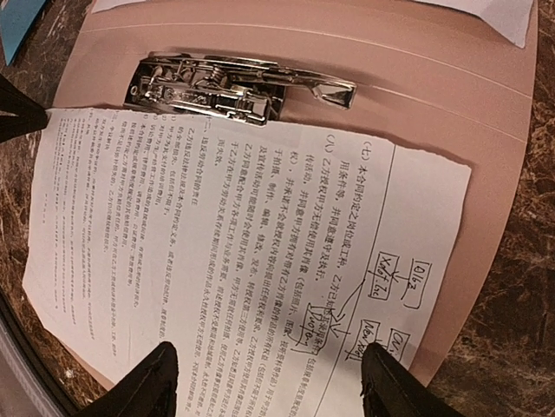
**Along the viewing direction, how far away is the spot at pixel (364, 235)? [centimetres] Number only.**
10.8

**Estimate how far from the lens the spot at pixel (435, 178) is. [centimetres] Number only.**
9.8

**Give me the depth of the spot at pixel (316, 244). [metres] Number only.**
0.115

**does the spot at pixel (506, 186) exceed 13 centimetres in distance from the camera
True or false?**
false

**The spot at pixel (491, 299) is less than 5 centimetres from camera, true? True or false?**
false

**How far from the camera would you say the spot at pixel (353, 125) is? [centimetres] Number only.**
11.0

